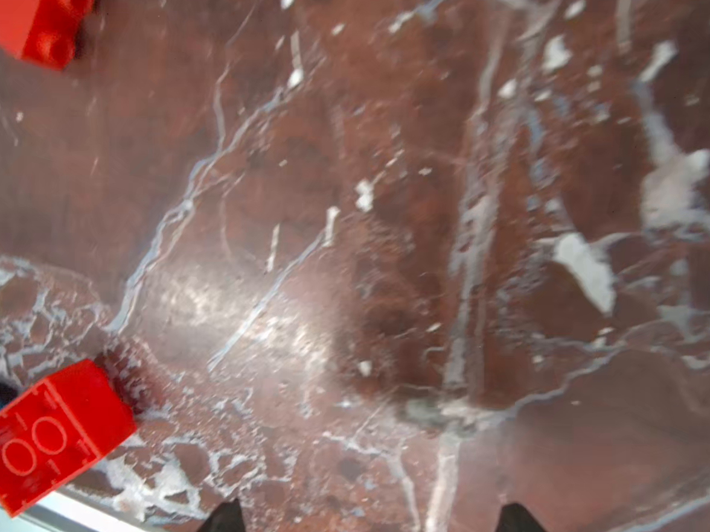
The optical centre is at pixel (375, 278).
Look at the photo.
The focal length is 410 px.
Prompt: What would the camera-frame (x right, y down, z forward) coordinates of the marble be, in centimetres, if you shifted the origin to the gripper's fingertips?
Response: 3.4, -7.2, 3.7

